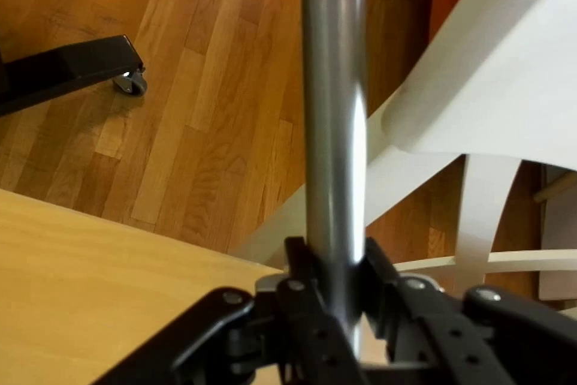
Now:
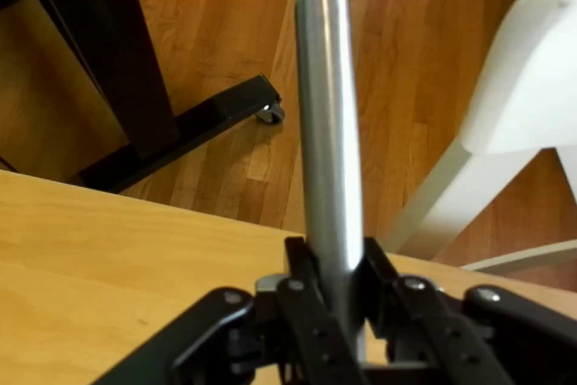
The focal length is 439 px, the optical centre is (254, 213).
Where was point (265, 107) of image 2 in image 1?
[125, 74]
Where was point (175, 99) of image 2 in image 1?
[10, 42]
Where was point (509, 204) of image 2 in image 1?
hidden
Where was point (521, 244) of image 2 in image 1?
hidden
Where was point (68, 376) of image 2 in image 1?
out of view
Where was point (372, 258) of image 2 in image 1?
on the gripper
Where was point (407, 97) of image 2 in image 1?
[275, 93]
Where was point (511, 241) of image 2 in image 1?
hidden
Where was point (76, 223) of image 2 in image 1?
out of view
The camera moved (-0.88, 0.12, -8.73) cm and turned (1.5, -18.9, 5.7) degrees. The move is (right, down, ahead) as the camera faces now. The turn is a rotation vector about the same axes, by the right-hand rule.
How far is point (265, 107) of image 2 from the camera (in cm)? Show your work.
Same point in image 1: (125, 74)
Lens distortion: small
Corrected for the turn = (125, 74) rotated by (-1.5, 18.9, -5.7) degrees = (262, 98)
Parallax in y = 98 − 107 = -9 px, too small to triangulate
Estimated depth ≈ 104.3 cm
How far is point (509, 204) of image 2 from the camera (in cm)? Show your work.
Same point in image 1: hidden, so can't triangulate
Estimated depth ≈ 109.1 cm
